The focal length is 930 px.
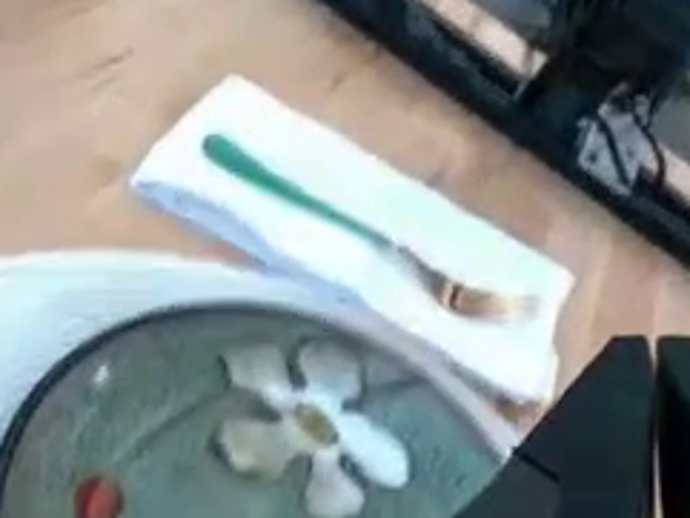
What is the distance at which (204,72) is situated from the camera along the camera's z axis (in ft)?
1.880

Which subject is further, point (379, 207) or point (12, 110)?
point (379, 207)

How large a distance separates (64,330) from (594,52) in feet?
1.369

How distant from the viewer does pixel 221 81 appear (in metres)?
0.574

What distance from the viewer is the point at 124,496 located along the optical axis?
0.353 meters

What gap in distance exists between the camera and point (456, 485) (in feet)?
1.367

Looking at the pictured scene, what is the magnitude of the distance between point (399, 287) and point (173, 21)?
8.80 inches

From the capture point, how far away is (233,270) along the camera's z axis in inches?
18.46

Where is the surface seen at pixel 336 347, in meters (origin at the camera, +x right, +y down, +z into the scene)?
(-0.002, 0.040, 0.436)

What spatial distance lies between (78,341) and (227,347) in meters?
0.056

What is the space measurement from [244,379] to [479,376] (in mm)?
137

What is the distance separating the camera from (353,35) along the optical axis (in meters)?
0.693

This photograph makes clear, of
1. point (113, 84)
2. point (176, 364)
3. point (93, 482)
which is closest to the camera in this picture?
point (93, 482)

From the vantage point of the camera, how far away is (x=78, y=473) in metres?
0.348

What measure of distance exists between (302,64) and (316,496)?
331 mm

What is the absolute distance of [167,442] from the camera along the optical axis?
376 millimetres

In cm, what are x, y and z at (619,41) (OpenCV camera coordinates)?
(19.4, -15.5, 63.2)

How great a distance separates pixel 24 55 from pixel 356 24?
10.54 inches

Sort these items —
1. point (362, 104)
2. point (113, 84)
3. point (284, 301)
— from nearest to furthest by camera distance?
point (284, 301)
point (113, 84)
point (362, 104)

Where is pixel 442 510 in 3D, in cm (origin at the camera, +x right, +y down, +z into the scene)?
(4.4, 10.9, 40.8)

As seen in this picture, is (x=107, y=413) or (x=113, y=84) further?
(x=113, y=84)

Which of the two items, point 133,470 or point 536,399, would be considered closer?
point 133,470

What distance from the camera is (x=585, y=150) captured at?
27.69 inches
